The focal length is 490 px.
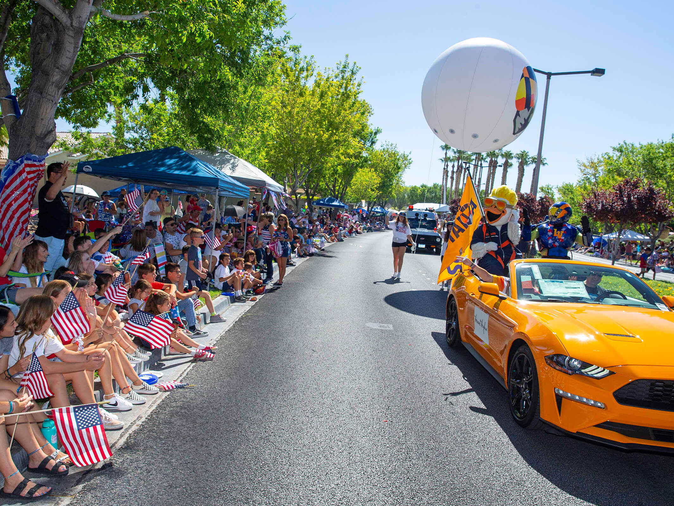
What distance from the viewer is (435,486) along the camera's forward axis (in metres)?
3.42

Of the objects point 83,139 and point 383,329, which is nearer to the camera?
point 383,329

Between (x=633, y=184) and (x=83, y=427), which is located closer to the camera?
(x=83, y=427)

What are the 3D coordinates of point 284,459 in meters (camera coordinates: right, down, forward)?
(-0.40, 1.56, 3.70)

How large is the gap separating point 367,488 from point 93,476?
190 cm

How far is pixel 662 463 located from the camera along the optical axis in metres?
3.92

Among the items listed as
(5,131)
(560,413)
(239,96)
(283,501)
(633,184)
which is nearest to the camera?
(283,501)

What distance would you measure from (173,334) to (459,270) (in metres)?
4.16

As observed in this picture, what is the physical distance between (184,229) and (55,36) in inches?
170

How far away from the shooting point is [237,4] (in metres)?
9.68

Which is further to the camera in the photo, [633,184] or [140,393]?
[633,184]

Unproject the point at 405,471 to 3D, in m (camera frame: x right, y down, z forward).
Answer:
(0.50, 1.61, 3.61)

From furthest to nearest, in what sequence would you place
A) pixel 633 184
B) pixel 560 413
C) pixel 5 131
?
pixel 5 131 → pixel 633 184 → pixel 560 413

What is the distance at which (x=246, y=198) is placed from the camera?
13.0m

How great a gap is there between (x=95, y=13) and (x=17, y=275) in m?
6.24

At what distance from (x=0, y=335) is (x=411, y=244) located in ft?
37.7

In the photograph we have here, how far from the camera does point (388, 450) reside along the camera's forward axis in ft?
12.9

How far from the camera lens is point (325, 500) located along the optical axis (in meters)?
3.19

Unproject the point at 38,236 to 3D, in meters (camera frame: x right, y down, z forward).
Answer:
(-4.15, -0.23, 6.76)

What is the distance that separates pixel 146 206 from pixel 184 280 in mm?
3012

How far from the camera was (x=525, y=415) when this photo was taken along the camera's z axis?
4.23 m

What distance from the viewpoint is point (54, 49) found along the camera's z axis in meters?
7.85

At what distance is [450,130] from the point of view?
1086 centimetres
